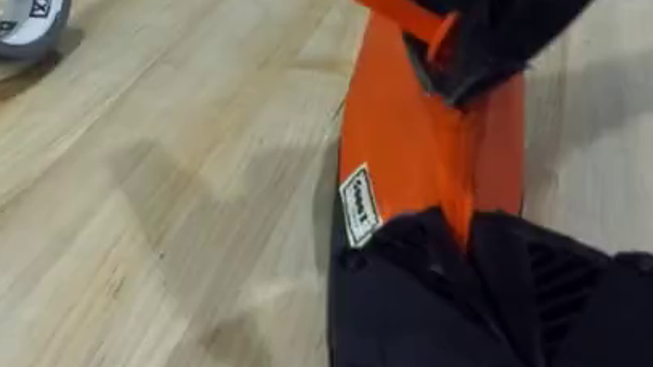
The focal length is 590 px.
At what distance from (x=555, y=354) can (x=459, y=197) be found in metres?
0.069

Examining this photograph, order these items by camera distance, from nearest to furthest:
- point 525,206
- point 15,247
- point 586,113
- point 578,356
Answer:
point 578,356, point 15,247, point 525,206, point 586,113

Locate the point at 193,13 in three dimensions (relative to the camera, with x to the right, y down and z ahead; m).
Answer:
(-0.103, -0.132, 0.456)

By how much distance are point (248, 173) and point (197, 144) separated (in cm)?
4.1

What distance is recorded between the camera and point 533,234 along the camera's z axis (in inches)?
6.85

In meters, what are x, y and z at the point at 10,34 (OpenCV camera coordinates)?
(-0.207, -0.098, 0.382)

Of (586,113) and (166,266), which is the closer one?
(166,266)

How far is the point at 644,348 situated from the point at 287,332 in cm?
15.3

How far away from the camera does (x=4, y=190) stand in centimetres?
31.5

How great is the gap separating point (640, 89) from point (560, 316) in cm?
30.4

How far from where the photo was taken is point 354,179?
0.760 feet

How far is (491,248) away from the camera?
173mm

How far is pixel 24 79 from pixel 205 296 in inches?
8.84

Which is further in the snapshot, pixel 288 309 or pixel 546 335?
pixel 288 309

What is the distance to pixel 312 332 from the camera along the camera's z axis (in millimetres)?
256

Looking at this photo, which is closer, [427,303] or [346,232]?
[427,303]

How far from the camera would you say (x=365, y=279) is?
0.510 feet

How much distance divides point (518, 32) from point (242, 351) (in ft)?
0.557

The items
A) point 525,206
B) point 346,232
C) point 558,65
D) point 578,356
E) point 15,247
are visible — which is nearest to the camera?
point 578,356

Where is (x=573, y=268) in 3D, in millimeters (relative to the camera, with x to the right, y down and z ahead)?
(69, 24, 164)

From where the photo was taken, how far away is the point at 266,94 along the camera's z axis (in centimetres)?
38.3

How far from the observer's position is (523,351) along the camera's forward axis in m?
0.137

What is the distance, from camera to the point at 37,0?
0.393 meters
